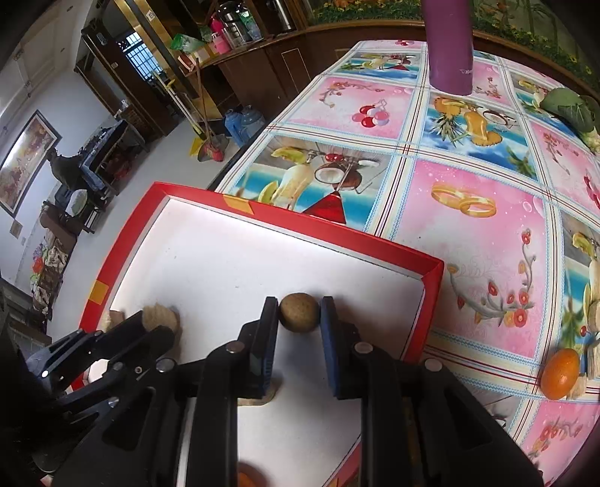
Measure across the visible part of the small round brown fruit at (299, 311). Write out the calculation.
Physical span ~ 2.1 cm
Endpoints: (299, 292), (299, 333)
Apparent span = 333 - 292 = 41 px
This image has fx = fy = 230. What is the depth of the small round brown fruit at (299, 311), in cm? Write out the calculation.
Depth = focal length * physical span / apparent span = 230 * 2.1 / 41 = 11.8 cm
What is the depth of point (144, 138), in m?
2.83
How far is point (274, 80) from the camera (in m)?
1.08
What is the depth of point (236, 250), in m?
0.16
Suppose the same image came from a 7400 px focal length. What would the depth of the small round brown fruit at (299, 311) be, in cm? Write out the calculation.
Depth = focal length * physical span / apparent span = 7400 * 2.1 / 41 = 379.0 cm
